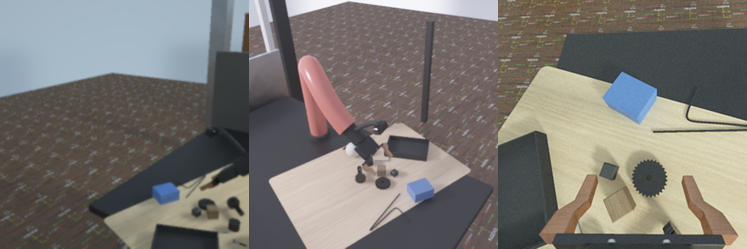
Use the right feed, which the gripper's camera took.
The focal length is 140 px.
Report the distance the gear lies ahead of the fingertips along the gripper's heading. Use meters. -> about 0.037 m
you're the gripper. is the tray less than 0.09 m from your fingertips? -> no
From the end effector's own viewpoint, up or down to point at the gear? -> down
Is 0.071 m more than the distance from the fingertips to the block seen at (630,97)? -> no
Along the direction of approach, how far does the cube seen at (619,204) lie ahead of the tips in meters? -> about 0.010 m
